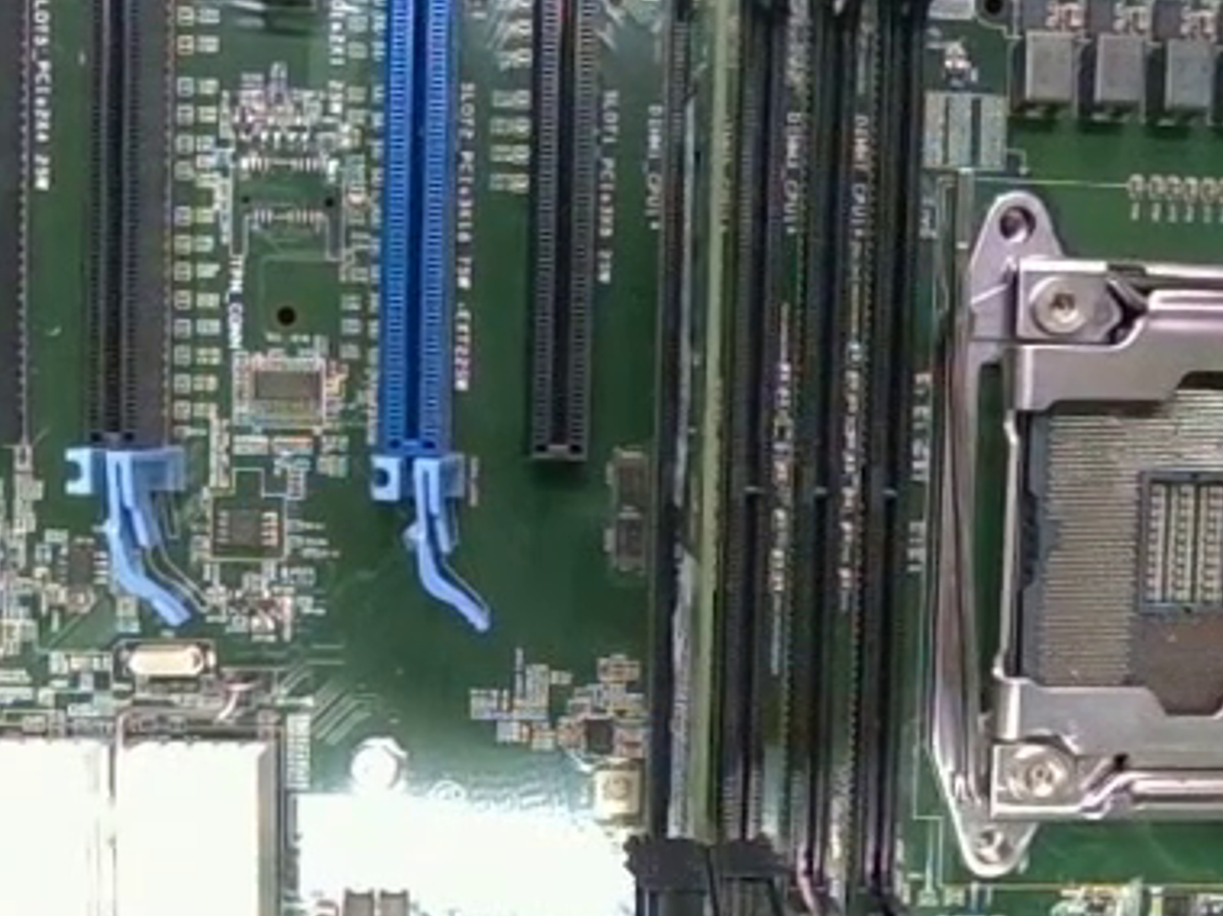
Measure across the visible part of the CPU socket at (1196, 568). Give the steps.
True size ≈ 8.3 cm
Edges: (1194, 816), (1199, 264)
Apparent size = √((1199 - 1194)² + (816 - 264)²) = 552 px
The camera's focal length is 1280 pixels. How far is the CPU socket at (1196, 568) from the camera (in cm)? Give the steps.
Distance = focal length × true size / apparent size = 1280 × 8.3 / 552 = 19.2 cm
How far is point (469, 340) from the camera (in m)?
0.185
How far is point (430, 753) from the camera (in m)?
0.188
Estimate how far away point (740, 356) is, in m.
0.186
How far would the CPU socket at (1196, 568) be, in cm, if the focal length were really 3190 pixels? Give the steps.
Distance = focal length × true size / apparent size = 3190 × 8.3 / 552 = 48.0 cm
